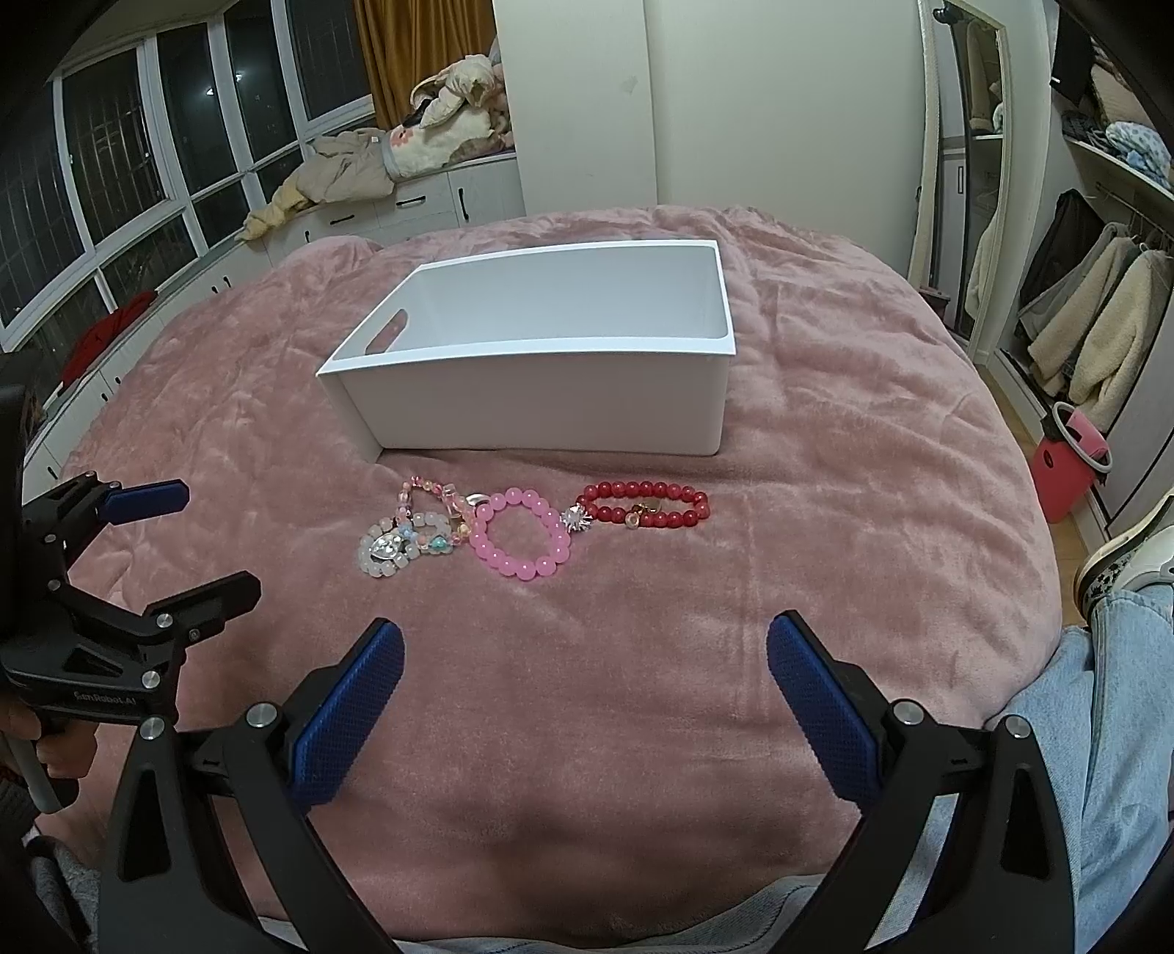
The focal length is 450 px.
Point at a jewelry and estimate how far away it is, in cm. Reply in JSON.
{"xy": [507, 564], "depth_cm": 27.0}
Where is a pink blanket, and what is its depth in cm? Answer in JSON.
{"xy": [585, 759], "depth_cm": 18.5}
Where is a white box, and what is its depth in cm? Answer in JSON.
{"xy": [593, 346], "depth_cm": 24.2}
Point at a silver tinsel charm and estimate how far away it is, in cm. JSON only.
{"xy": [577, 518], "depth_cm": 28.8}
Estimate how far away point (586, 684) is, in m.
0.211
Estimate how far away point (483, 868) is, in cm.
15.1
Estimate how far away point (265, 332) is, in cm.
53.5
